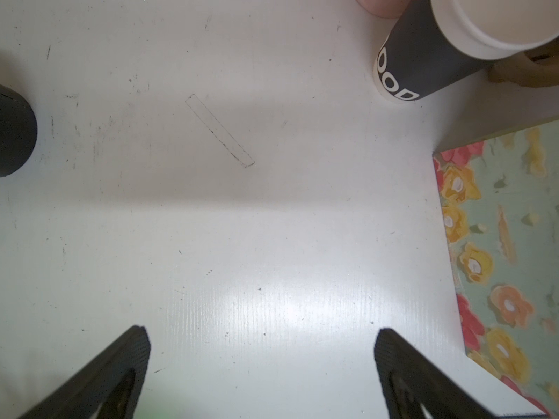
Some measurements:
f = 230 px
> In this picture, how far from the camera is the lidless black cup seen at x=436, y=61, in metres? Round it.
0.18 metres
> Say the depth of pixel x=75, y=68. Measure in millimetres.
218 millimetres
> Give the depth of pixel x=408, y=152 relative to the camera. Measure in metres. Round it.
0.26 metres
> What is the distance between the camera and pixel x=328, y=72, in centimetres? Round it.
25 centimetres
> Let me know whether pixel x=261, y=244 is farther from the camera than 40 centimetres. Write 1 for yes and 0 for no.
0
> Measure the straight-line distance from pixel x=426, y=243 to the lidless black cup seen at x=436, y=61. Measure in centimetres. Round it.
16 centimetres
